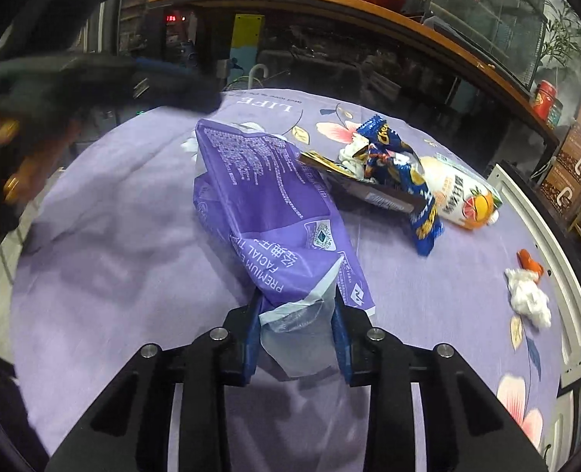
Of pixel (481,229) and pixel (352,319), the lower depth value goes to pixel (352,319).
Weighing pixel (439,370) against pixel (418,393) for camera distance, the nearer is pixel (439,370).
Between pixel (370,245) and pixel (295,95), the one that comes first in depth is pixel (370,245).
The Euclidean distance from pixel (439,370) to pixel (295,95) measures 22.2 inches.
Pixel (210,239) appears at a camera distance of 6.8 inches.
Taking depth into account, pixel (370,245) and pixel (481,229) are 8.2 inches apart.
